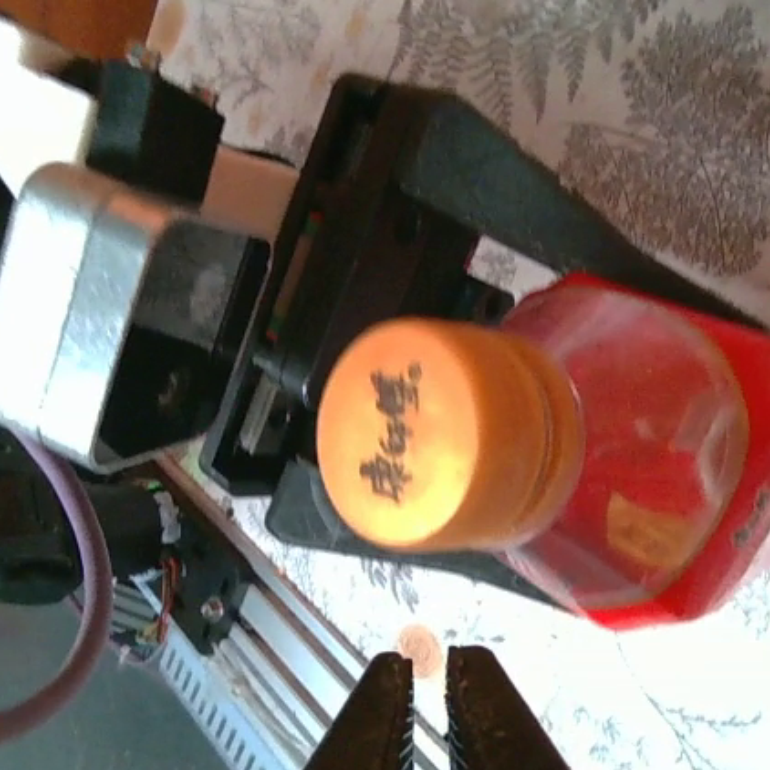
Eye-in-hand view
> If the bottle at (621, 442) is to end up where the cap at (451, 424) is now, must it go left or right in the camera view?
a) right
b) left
b
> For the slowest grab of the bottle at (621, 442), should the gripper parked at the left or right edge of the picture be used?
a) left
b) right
a
